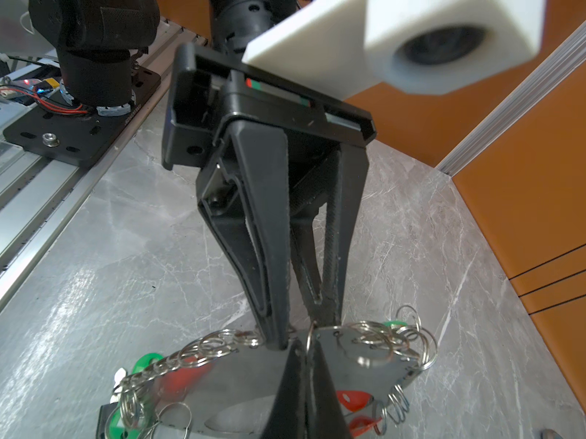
Question: Is the distance from the camera to the spot at pixel x=532, y=100 greater than the distance to the spot at pixel x=201, y=87? Yes or no?
Answer: yes

Question: Hey, which is nearer the camera, the spot at pixel x=30, y=161 or the spot at pixel x=262, y=313?
Answer: That would be the spot at pixel x=262, y=313.

Question: How much more distant than the spot at pixel x=143, y=23 is the spot at pixel x=440, y=174 (cm)?
Answer: That's about 41.9 centimeters.

Question: Compute the depth of the spot at pixel x=106, y=187 in camera coordinates. In cm, please.
Answer: 25.7 centimeters or so.

